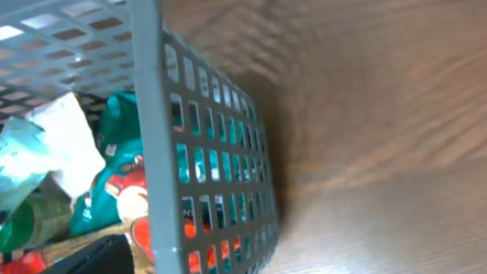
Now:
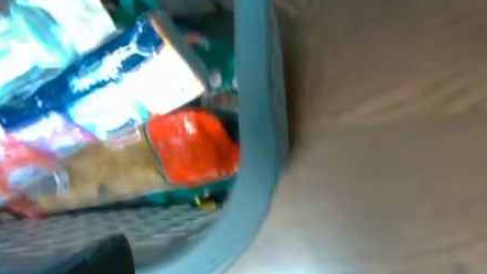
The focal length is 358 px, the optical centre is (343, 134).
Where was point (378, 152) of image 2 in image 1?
[370, 213]
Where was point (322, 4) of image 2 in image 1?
[301, 68]
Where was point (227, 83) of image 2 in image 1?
[204, 174]
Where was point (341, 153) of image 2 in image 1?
[333, 217]
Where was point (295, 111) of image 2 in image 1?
[285, 179]
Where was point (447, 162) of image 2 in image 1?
[441, 218]
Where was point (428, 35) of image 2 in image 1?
[409, 87]
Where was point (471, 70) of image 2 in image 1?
[457, 119]
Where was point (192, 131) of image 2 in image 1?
hidden
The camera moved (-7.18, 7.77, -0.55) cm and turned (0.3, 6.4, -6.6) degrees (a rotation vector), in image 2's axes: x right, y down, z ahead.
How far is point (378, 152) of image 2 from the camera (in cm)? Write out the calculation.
In image 1: (370, 213)
Lens distortion: small
With the camera's turn undone = (370, 213) rotated by (-0.3, -6.4, 6.6) degrees = (321, 215)
Shift in y = 215 − 152 = 63 px
Pixels from centre = 215 − 134 = 81 px
Depth = (focal length × move down − pixels from centre × move ahead) ÷ shift = (358 × 7.77 − 81 × (-0.55)) ÷ 63 = (2781.66 − (-44.55)) ÷ 63 = 2826.21 ÷ 63 = 44.9 cm
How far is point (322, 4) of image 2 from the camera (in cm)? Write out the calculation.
In image 1: (301, 68)
Lens distortion: small
With the camera's turn undone = (301, 68) rotated by (-0.3, -6.4, 6.6) degrees = (268, 62)
Shift in y = 62 − 4 = 58 px
Pixels from centre = 62 − 134 = -72 px
Depth = (focal length × move down − pixels from centre × move ahead) ÷ shift = (358 × 7.77 − (-72) × (-0.55)) ÷ 58 = (2781.66 − 39.6) ÷ 58 = 2742.06 ÷ 58 = 47.3 cm
